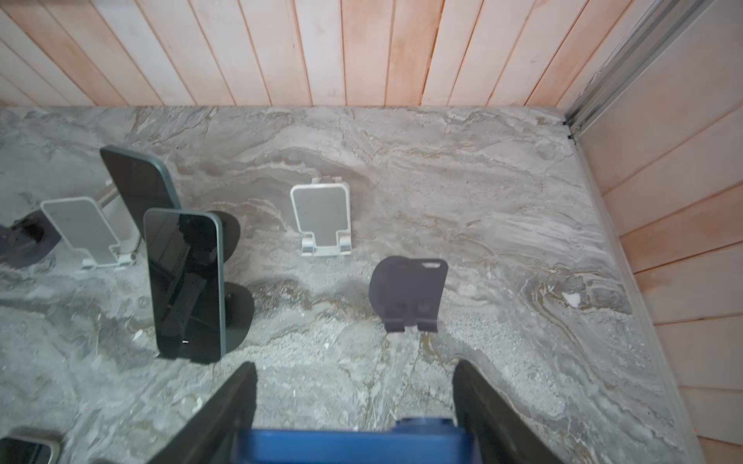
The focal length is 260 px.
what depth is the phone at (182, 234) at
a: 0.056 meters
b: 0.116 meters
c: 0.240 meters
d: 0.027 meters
c
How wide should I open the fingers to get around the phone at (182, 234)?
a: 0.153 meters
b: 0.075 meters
b
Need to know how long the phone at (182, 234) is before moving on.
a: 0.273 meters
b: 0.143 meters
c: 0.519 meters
b
